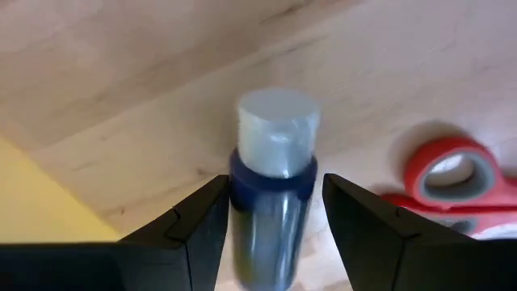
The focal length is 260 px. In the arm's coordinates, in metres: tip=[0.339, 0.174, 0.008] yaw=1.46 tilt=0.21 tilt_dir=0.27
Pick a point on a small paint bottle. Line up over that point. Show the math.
Small paint bottle: at (271, 182)
Where the gripper would land: (282, 188)
Error right in the image ≈ -0.007 m
Error up in the image ≈ 0.014 m
Image right, in the arm's axes = (cos(yaw), sin(yaw)) = (cos(1.46), sin(1.46)) = (0.111, 0.994)
Image up, in the arm's axes = (-sin(yaw), cos(yaw)) = (-0.994, 0.111)
Move = error right × image right + error up × image up = -0.007 × (0.111, 0.994) + 0.014 × (-0.994, 0.111) = (-0.015, -0.005) m
New position = tip + move = (0.339, 0.174) + (-0.015, -0.005) = (0.324, 0.169) m
Length of the move = √((-0.015)² + (-0.005)²) = 0.016 m
Lined up already (within 0.02 m)? 0.016 < 0.02, so yes
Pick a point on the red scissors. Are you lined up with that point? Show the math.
Red scissors: at (452, 178)
Where the gripper would land: (282, 188)
Error right in the image ≈ 0.094 m
Error up in the image ≈ -0.013 m, after correcting for the viewing angle (in raw pixels, the point is above the landing spot)
Image right, in the arm's axes = (cos(yaw), sin(yaw)) = (cos(1.46), sin(1.46)) = (0.111, 0.994)
Image up, in the arm's axes = (-sin(yaw), cos(yaw)) = (-0.994, 0.111)
Move = error right × image right + error up × image up = 0.094 × (0.111, 0.994) + (-0.013) × (-0.994, 0.111) = (0.023, 0.092) m
New position = tip + move = (0.339, 0.174) + (0.023, 0.092) = (0.362, 0.266) m
Length of the move = √(0.023² + 0.092²) = 0.095 m
Lined up (within 0.02 m)? 0.095 ≥ 0.02, so no
